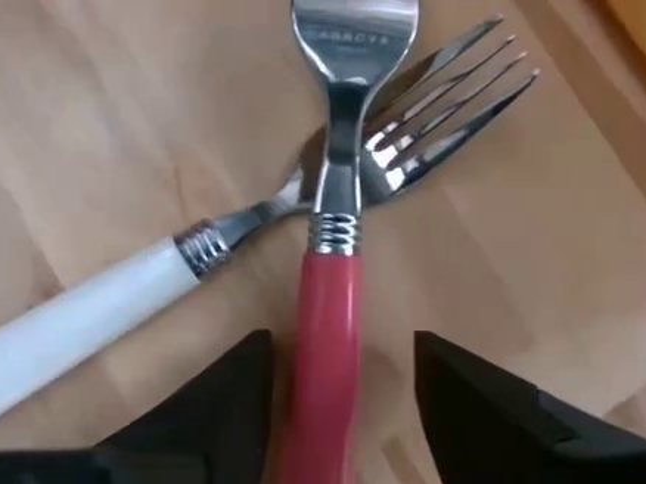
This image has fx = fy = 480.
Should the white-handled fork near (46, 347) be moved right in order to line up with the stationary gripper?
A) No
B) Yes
B
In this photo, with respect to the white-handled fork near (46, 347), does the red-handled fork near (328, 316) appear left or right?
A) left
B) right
B
